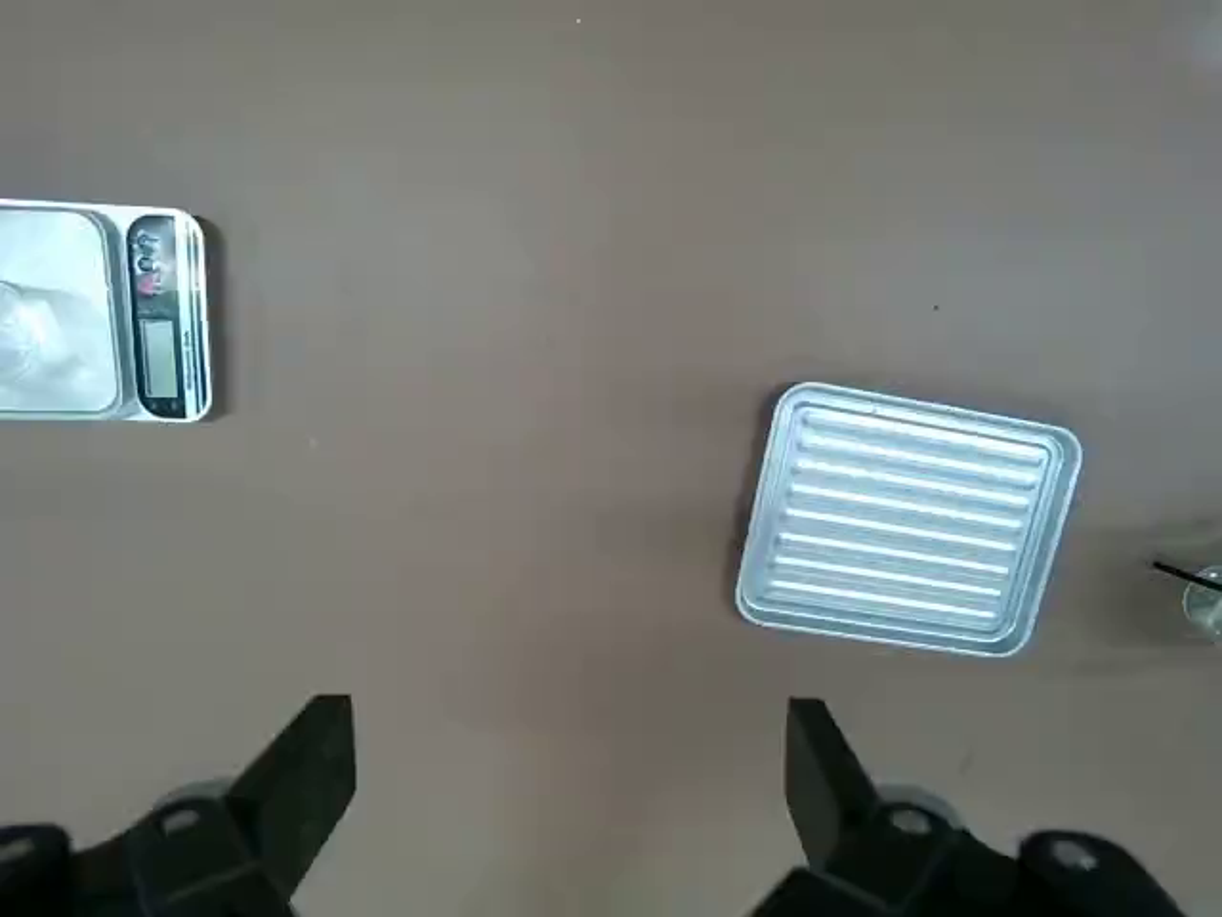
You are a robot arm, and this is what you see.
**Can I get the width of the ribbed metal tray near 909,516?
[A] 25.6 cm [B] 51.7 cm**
[A]

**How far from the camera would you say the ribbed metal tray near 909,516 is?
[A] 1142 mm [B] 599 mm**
[B]

